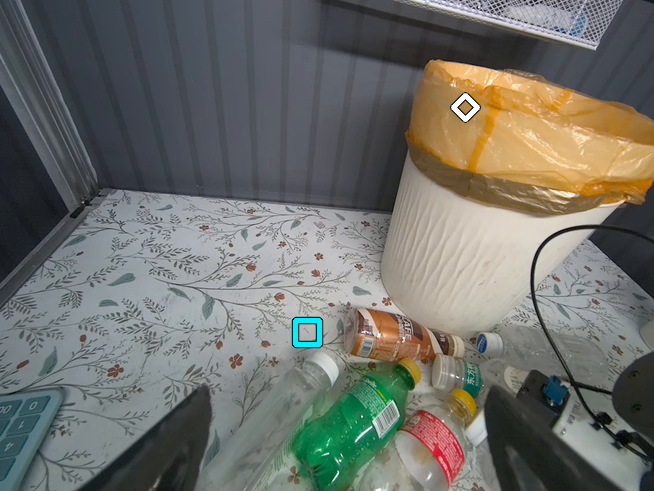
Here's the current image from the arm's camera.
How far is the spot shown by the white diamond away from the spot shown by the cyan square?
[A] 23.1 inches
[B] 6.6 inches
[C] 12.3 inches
[C]

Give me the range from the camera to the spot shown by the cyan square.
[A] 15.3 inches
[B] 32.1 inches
[A]

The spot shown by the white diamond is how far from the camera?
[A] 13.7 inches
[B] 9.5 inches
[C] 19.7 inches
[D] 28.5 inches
[B]

